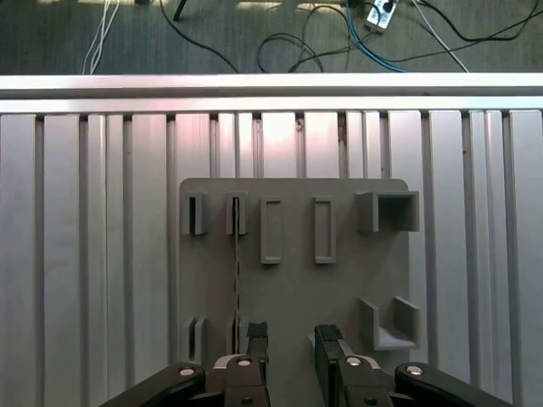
### Which sits closer to the camera, the spot at (204, 41) or the spot at (129, 301), in this frame?
the spot at (129, 301)

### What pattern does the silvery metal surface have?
It has parallel straight grooves running along it.

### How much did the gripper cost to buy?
Can't tell from the photo.

### Guess how far the grey tray at pixel (293, 289) is from the lens. No need to be exact. Say it as you would aloud.
thirty centimetres

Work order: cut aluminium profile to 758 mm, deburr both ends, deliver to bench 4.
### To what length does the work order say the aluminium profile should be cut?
The profile should be cut to 758 mm.

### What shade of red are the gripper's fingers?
The gripper's fingers are not red; they are black.

